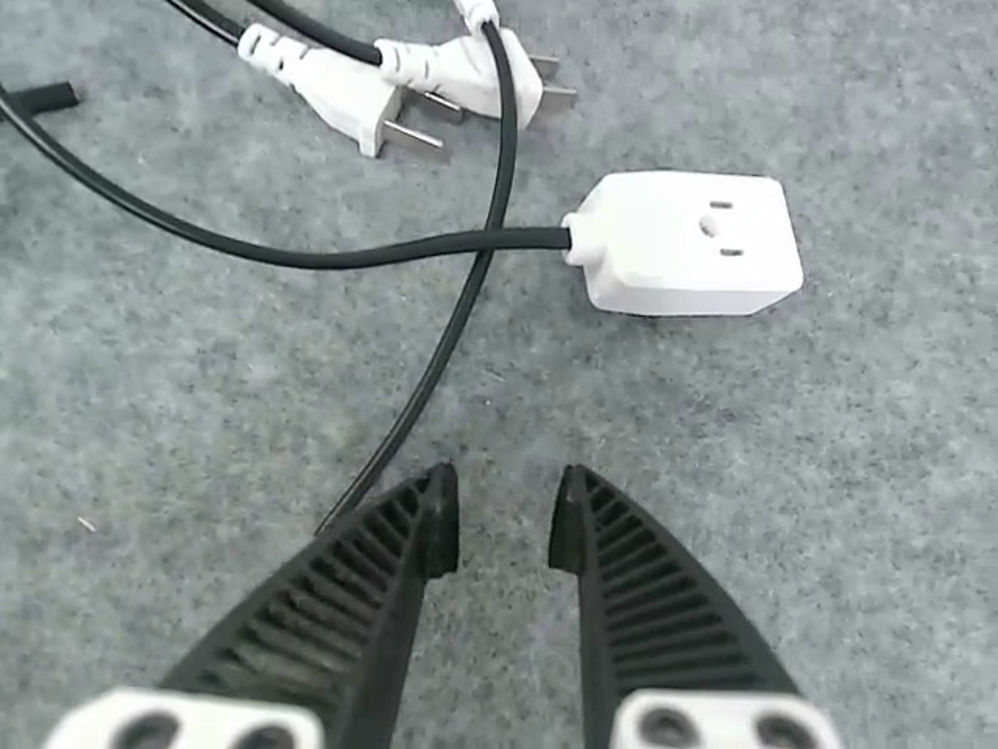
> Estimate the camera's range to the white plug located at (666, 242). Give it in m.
0.157 m.
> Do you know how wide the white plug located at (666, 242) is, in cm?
3.3 cm.
